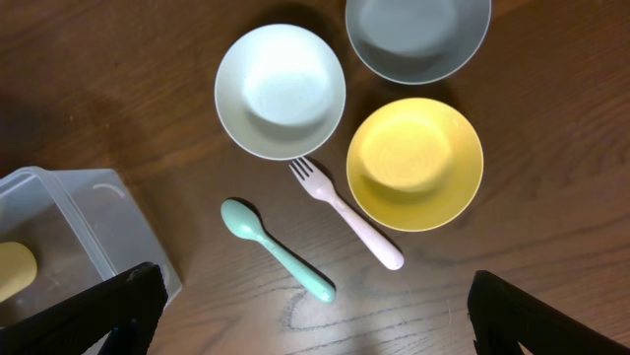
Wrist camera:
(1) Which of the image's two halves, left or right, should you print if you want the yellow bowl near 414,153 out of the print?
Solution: left
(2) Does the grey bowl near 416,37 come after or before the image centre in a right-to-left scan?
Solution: before
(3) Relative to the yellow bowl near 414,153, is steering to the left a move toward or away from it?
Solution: away from
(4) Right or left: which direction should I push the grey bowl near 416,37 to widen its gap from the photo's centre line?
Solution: right
